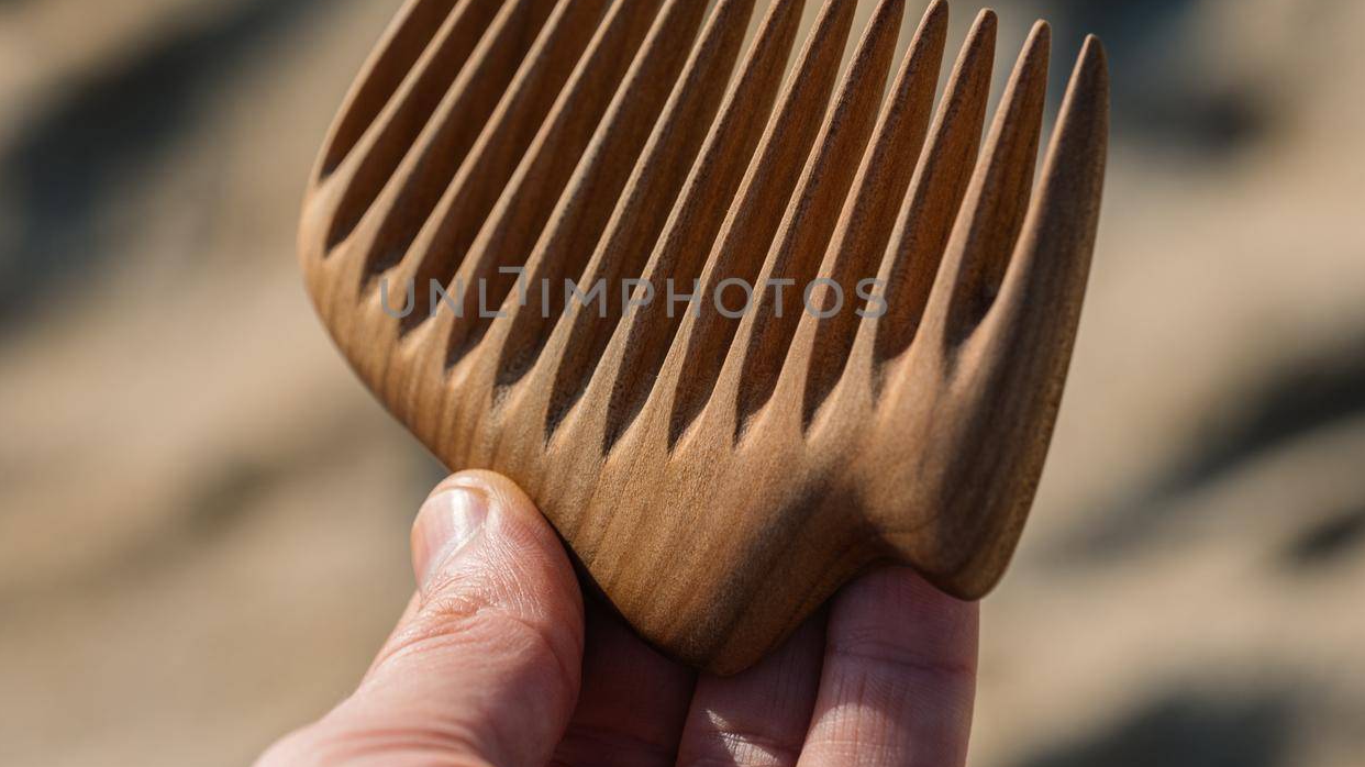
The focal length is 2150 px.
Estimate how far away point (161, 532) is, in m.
0.357
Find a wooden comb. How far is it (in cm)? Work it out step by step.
Position in the image: (750, 234)
Edge pixels: (356, 79), (1045, 445)
Apparent size = √((1045 - 356)² + (445 - 79)²) = 780 px
Real size ≈ 9.8 cm
Depth = focal length · real size / apparent size = 2150 · 9.8 / 780 = 27.0 cm
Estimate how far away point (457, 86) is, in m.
0.293
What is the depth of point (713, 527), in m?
0.261
